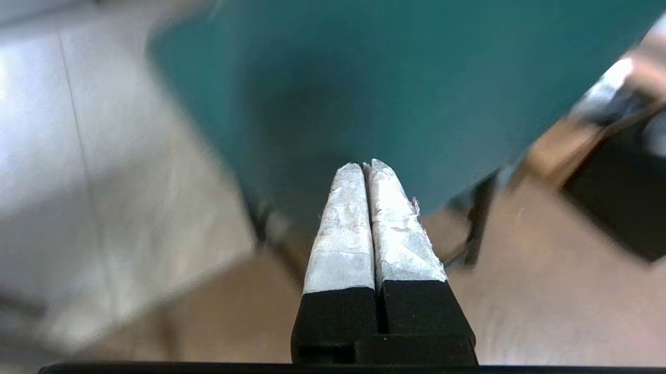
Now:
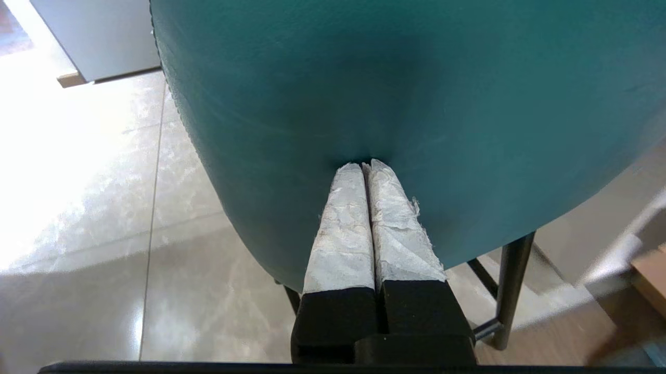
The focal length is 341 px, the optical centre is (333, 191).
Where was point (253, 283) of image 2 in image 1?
[195, 182]
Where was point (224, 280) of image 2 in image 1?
[169, 185]
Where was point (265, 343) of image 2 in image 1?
[214, 220]
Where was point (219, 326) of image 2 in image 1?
[172, 217]
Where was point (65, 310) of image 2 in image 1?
[22, 235]
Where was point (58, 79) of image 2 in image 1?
out of view
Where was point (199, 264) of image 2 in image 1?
[143, 177]
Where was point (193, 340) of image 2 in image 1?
[151, 231]
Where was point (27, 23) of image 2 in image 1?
out of view
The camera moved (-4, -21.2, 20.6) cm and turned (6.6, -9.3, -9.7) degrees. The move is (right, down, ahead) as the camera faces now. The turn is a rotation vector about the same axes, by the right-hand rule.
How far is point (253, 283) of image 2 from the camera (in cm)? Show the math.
Same point in image 1: (195, 182)
Lens distortion: small
With the camera's turn undone = (195, 182) rotated by (-6.6, 9.3, 9.7) degrees = (256, 203)
Disparity in y = 203 - 283 = -80 px
Pixels from centre = 203 - 191 = 12 px
Depth = (focal length * move down - pixels from centre * move ahead) / disparity = (341 * (-21.2) - 12 * 20.6) / (-80) = (-7229.2 - 247.2) / (-80) = -7476.4 / (-80) = 93.5 cm
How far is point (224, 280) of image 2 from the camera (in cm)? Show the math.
Same point in image 1: (169, 185)
Lens distortion: small
With the camera's turn undone = (169, 185) rotated by (-6.6, 9.3, 9.7) degrees = (232, 202)
Disparity in y = 202 - 280 = -78 px
Pixels from centre = 202 - 191 = 11 px
Depth = (focal length * move down - pixels from centre * move ahead) / disparity = (341 * (-21.2) - 11 * 20.6) / (-78) = (-7229.2 - 226.6) / (-78) = -7455.8 / (-78) = 95.6 cm
